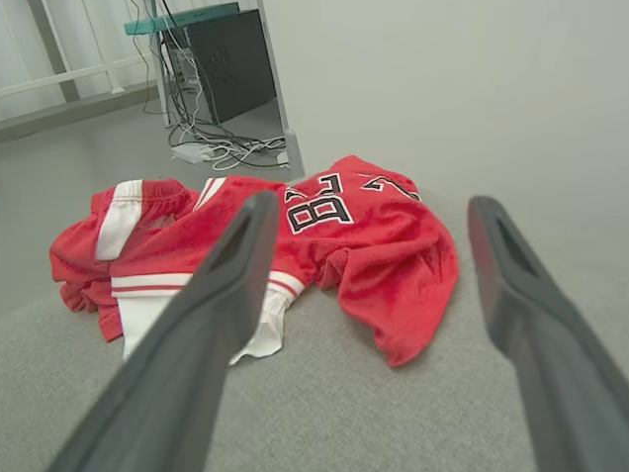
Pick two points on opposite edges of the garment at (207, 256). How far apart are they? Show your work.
True span ≈ 32.0 cm
Edges: (50, 251), (457, 264)
Apparent span = √((457 - 50)² + (264 - 251)²) = 407 px
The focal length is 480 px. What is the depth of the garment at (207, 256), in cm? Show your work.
Distance = focal length · true span / apparent span = 480 · 32.0 / 407 = 37.7 cm
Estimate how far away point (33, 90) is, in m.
2.58
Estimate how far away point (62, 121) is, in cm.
269.0
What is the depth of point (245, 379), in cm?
30.5
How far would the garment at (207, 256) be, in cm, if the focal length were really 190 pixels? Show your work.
Distance = focal length · true span / apparent span = 190 · 32.0 / 407 = 14.9 cm
